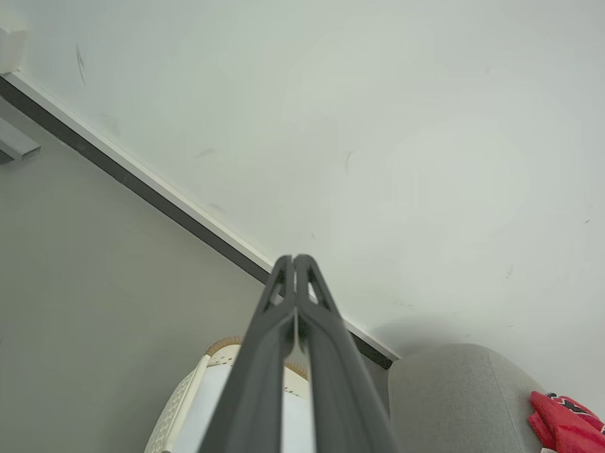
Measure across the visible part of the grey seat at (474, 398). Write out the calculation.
Real size ≈ 25.5 cm
Edge pixels: (389, 398), (529, 398)
Size in the image = 529 − 389 = 140 px
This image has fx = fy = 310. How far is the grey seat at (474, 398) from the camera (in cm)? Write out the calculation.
Distance = focal length × real size / size in the image = 310 × 25.5 / 140 = 56.5 cm
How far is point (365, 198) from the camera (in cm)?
60.0
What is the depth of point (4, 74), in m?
0.542
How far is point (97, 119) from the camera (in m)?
0.591
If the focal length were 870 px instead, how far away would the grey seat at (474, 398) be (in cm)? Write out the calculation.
Distance = focal length × real size / size in the image = 870 × 25.5 / 140 = 158.5 cm
